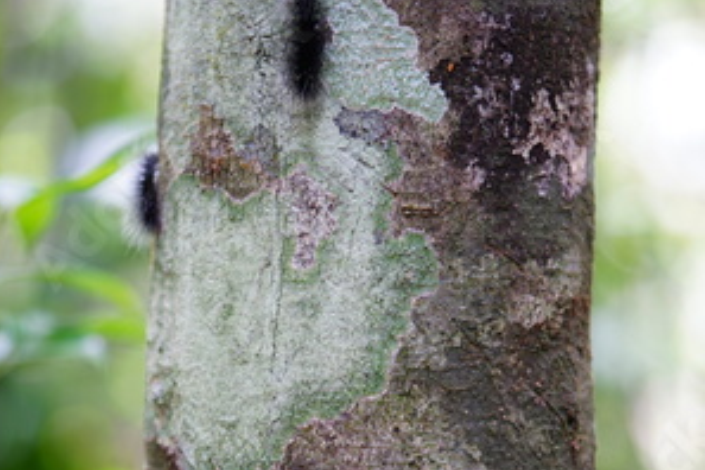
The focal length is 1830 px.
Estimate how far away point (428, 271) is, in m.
0.447
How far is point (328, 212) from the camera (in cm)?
45.1
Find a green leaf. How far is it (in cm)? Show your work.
Pixel: (62, 188)
Edge pixels: (20, 224), (138, 143)
Apparent span = √((138 − 20)² + (224 − 143)²) = 143 px
Physical span ≈ 4.8 cm
Depth = focal length × physical span ÷ apparent span = 1830 × 4.8 ÷ 143 = 61.4 cm
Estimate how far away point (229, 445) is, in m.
0.456
